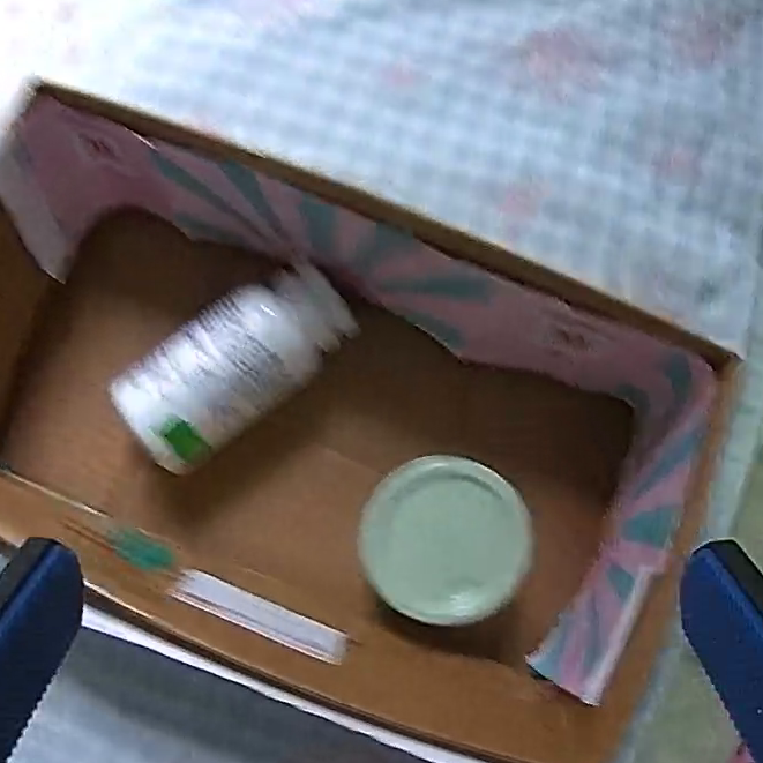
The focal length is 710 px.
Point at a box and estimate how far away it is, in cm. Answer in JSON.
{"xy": [110, 222], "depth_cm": 35.0}
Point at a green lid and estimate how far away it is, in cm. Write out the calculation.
Location: (443, 539)
Edge pixels: (359, 540), (531, 540)
Size in the image = 531 - 359 = 172 px
Real size ~ 7.0 cm
Depth = focal length * real size / size in the image = 710 * 7.0 / 172 = 28.9 cm
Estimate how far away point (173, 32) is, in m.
0.38
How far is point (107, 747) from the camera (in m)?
0.29
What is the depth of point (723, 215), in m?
0.35
